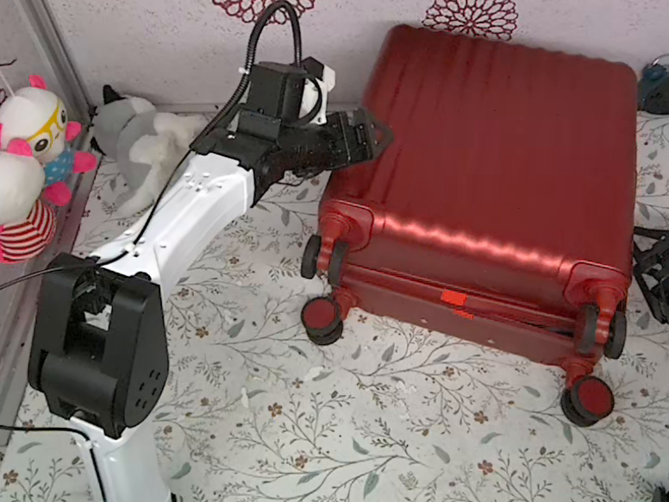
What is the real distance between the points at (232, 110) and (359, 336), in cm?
41.1
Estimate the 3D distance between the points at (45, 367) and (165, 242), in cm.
13.2
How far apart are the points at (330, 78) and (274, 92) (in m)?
0.159
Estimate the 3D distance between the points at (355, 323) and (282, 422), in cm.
17.4
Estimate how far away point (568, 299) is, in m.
0.787
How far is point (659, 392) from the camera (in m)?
0.889
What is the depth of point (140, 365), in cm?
49.2
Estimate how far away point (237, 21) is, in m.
1.127
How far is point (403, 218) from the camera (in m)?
0.787
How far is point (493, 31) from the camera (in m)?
1.167
